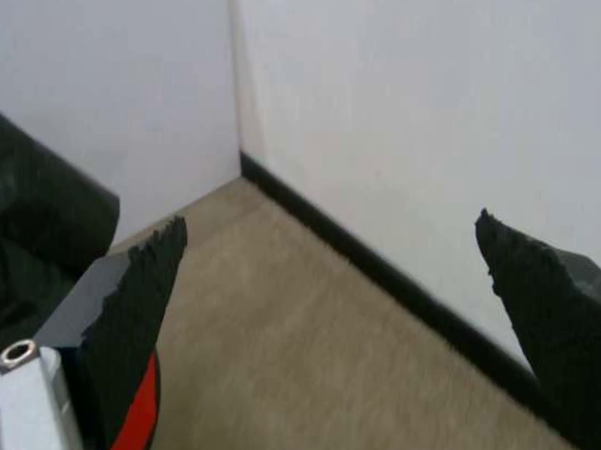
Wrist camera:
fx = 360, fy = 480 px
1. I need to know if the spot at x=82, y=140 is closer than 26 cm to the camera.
no
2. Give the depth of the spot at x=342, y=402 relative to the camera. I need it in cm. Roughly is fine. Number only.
53
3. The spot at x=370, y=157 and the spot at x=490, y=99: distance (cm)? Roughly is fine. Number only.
22
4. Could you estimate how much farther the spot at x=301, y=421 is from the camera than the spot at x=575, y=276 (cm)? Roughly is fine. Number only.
43
